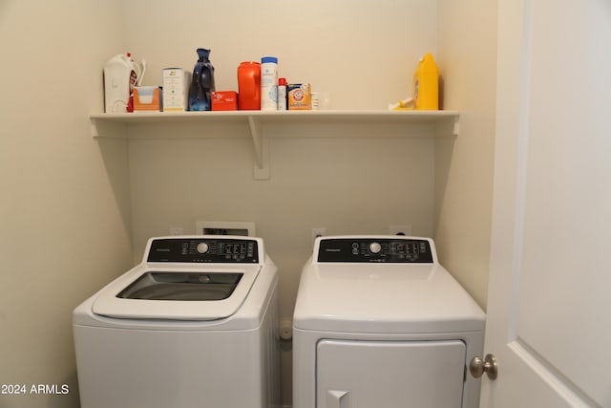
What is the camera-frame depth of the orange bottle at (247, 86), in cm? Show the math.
Edges: (248, 61), (248, 110)
True size across the line of sight ~ 23.3 cm
Apparent size = 110 - 61 = 49 px
Focal length ~ 390 px
Depth = focal length * true size / apparent size = 390 * 23.3 / 49 = 185.4 cm
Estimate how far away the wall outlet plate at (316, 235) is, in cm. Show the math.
Edges: (313, 227), (313, 246)
True size across the line of sight ~ 10.3 cm
Apparent size = 246 - 227 = 19 px
Depth = focal length * true size / apparent size = 390 * 10.3 / 19 = 211.4 cm
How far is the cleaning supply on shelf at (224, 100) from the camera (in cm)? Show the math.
Edges: (210, 100), (237, 100)
True size across the line of sight ~ 12.6 cm
Apparent size = 237 - 210 = 27 px
Depth = focal length * true size / apparent size = 390 * 12.6 / 27 = 182.0 cm
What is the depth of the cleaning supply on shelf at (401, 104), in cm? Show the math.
Edges: (388, 106), (414, 105)
True size across the line of sight ~ 12.7 cm
Apparent size = sqrt((414 - 388)**2 + (106 - 105)**2) = 26 px
Depth = focal length * true size / apparent size = 390 * 12.7 / 26 = 190.5 cm
